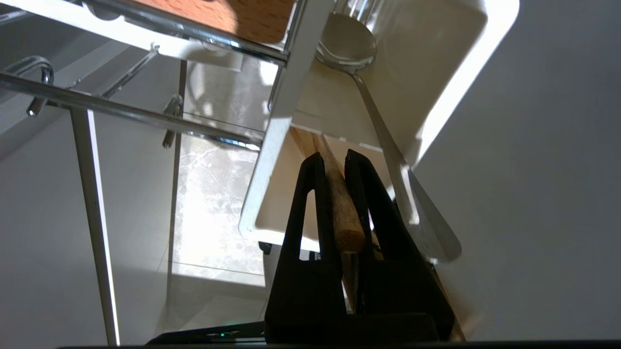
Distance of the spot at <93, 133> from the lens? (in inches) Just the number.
13.1
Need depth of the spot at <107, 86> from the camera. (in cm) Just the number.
36.3
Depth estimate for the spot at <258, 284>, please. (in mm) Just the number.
1152
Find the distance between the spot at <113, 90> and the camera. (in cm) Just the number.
37.6
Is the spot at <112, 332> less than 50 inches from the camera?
yes
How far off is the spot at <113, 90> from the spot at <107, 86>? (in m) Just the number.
0.013
